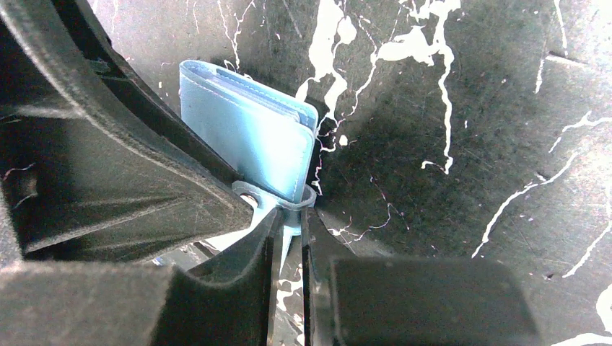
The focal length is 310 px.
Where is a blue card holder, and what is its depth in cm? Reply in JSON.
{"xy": [255, 125], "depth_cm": 13.4}
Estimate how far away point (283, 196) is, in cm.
14.4
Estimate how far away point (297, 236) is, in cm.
17.8
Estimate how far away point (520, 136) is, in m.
0.099
